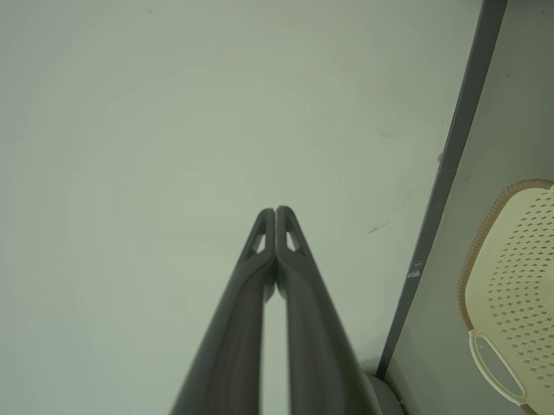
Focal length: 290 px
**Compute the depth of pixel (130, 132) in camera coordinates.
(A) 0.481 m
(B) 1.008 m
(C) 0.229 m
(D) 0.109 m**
(A)

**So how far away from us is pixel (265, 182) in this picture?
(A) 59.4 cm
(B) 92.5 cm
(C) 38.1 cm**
(A)

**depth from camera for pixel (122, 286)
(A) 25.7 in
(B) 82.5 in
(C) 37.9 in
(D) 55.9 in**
(A)

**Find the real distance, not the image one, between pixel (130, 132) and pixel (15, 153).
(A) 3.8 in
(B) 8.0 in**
(B)

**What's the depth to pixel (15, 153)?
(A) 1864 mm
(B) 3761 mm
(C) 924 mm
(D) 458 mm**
(D)

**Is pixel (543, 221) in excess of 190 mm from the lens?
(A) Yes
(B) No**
(A)

